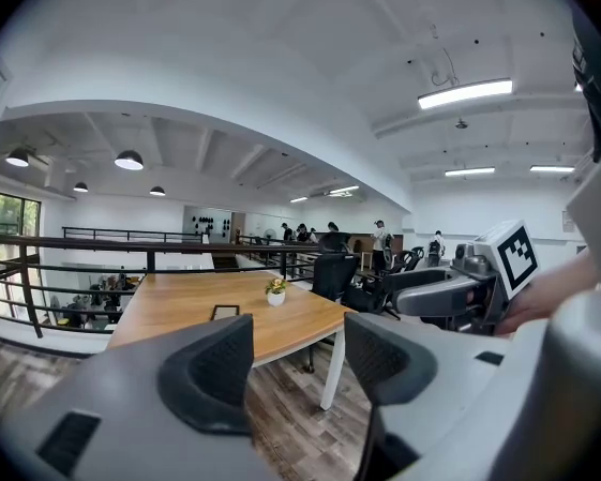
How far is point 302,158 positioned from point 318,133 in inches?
17.71

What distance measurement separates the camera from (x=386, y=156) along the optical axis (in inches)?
131.08

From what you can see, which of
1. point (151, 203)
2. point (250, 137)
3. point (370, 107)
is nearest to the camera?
point (250, 137)

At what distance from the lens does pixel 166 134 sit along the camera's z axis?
284.7 centimetres

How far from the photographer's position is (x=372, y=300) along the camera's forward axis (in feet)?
5.014

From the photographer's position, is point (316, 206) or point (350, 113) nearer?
point (350, 113)

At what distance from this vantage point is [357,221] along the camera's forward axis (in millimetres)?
5866

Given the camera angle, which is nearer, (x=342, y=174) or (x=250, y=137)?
(x=250, y=137)

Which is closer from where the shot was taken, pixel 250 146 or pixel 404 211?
pixel 250 146

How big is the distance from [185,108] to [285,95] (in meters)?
1.230

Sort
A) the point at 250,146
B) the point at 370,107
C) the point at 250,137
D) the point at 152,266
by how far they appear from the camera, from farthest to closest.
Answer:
the point at 250,146 > the point at 370,107 > the point at 250,137 > the point at 152,266

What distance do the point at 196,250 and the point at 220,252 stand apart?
20.5 centimetres

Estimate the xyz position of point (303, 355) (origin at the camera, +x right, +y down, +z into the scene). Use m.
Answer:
(0.031, 1.077, 1.333)

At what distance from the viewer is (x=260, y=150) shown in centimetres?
385.4

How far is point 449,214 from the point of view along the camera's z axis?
12.202 ft

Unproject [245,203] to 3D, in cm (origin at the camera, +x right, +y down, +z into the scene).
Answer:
(-202.1, -138.8, 570.6)

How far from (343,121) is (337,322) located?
2952 millimetres

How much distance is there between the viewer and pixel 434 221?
4.056 metres

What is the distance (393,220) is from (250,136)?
502.9cm

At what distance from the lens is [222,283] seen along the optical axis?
1.003m

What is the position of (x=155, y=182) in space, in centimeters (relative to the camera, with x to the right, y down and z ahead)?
(-474.4, -188.6, 405.5)

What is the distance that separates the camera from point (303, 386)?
97.3 centimetres

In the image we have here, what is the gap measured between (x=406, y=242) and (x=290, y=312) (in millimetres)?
5271
